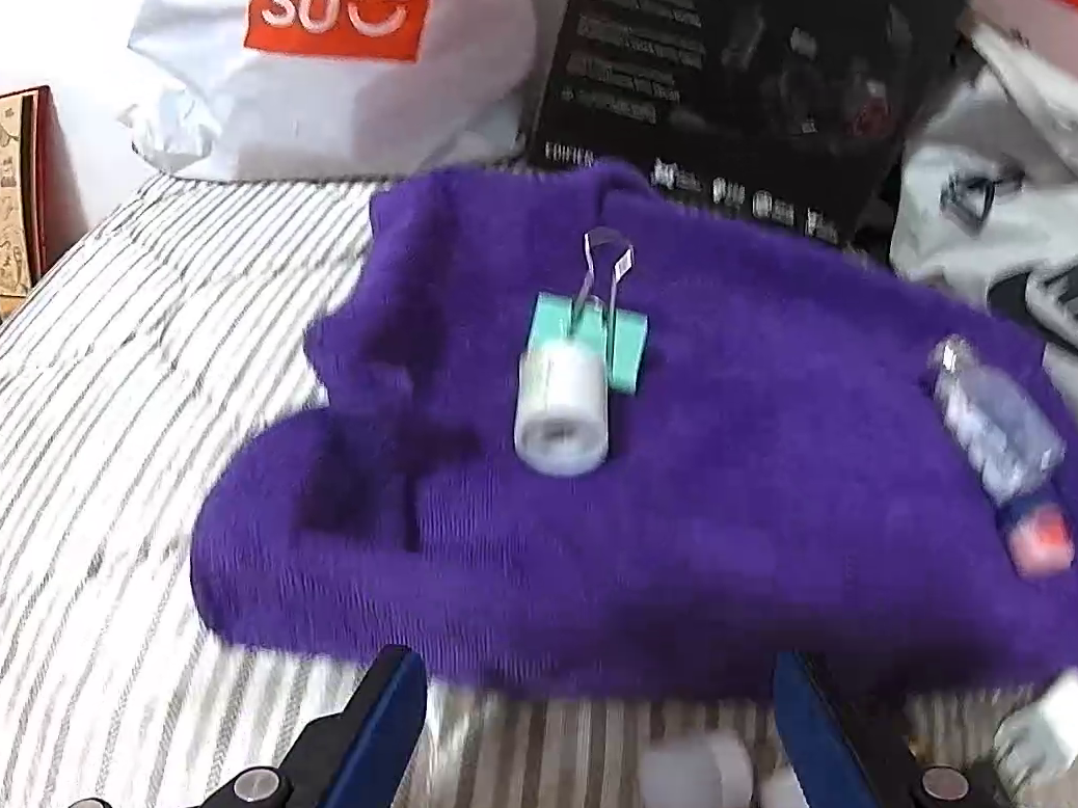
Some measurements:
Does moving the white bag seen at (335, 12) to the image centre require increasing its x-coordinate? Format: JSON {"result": "yes"}
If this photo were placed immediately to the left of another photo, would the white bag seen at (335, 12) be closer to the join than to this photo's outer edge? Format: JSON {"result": "no"}
